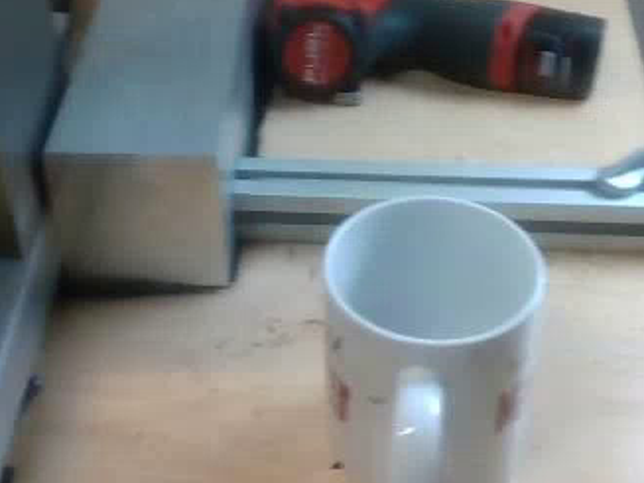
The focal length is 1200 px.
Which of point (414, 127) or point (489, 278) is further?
point (414, 127)

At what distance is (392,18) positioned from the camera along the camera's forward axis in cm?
68.4

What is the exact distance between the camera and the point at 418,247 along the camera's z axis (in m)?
0.483

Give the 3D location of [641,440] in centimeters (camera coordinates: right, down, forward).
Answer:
(13.0, 8.1, 49.7)

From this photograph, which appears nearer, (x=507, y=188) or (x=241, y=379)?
(x=241, y=379)

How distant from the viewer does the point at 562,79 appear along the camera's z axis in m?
0.671

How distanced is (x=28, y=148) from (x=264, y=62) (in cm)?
21.1

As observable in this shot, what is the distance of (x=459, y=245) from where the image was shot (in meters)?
0.479

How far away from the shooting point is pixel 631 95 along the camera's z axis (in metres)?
0.685

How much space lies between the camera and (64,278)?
566 millimetres

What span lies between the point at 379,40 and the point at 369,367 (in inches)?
11.68

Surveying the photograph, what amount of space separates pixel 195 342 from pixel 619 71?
316 millimetres

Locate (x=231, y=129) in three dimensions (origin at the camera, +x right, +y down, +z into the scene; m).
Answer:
(-0.043, -0.054, 0.573)

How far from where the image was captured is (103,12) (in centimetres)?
62.1

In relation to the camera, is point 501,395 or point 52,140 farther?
point 52,140

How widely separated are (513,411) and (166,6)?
298mm

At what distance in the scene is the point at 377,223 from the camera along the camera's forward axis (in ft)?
1.545
